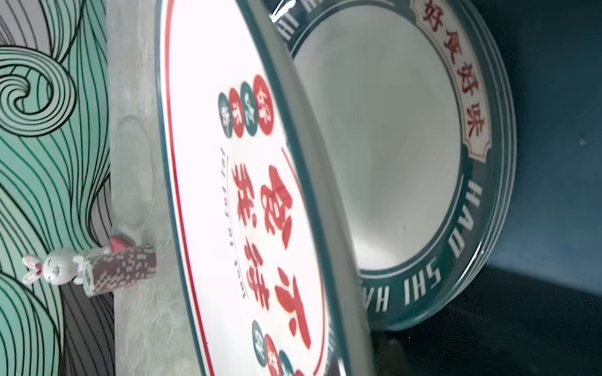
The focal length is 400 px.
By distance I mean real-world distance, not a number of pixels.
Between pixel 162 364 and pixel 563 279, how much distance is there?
0.50 meters

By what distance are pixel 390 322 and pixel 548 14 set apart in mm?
165

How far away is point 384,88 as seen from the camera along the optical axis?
0.22m

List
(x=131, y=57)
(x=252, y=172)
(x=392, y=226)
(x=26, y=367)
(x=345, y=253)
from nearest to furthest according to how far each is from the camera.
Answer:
1. (x=345, y=253)
2. (x=252, y=172)
3. (x=392, y=226)
4. (x=131, y=57)
5. (x=26, y=367)

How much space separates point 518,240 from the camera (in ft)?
0.64

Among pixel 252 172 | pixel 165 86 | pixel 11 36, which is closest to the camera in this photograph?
pixel 252 172

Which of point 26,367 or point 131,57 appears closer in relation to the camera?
point 131,57

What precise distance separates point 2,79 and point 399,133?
0.61 m

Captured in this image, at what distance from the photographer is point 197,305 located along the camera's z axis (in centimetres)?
24.4

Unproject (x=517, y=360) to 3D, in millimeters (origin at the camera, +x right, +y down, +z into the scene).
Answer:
(108, 80, 198)

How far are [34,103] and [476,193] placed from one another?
65.6cm

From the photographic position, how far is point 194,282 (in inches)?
9.64

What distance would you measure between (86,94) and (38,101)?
6.0 cm

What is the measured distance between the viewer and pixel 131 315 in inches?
24.85

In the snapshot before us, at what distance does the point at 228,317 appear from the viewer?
223mm

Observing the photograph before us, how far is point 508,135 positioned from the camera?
0.533ft

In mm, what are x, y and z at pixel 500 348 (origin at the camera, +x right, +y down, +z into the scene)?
(103, 76, 206)

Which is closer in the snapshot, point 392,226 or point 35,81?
point 392,226

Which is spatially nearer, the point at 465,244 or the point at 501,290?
the point at 465,244

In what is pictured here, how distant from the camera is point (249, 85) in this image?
14.0 cm

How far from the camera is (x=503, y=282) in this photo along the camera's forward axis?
204mm

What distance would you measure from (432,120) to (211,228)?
0.411 ft

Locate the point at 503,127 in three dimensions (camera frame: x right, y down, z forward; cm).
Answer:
(8.8, -2.4, 16.2)
